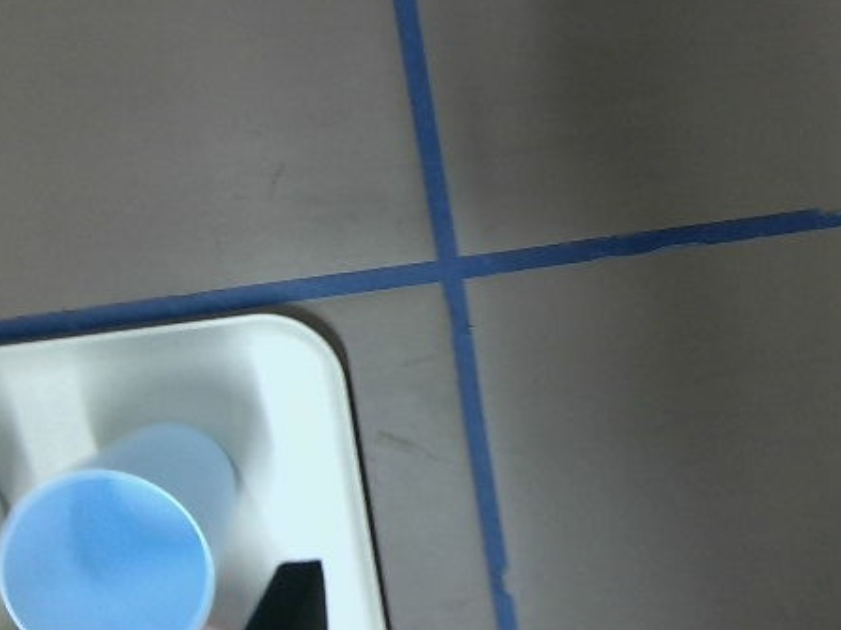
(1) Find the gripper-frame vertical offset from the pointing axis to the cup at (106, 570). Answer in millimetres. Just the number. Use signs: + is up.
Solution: -93
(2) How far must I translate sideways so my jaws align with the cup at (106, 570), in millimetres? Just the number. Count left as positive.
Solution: +186
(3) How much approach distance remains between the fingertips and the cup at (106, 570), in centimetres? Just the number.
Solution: 19.2
